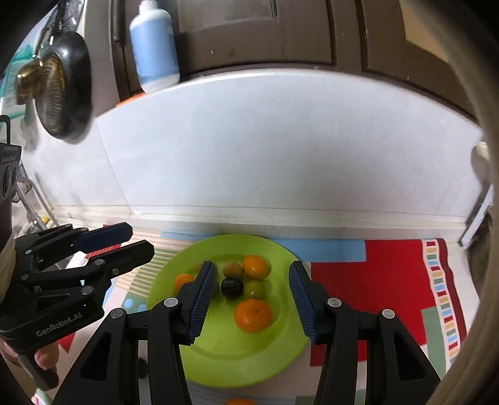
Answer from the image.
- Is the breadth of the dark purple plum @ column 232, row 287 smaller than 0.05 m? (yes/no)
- Yes
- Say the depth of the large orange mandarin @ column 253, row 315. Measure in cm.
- 18.2 cm
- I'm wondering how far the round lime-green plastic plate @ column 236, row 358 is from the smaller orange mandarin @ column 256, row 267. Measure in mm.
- 117 mm
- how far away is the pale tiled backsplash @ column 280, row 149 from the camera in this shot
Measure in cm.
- 21.8 cm
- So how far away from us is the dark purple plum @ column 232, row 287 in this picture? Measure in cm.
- 22.4 cm
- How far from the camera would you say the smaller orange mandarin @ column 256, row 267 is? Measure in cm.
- 23.8 cm
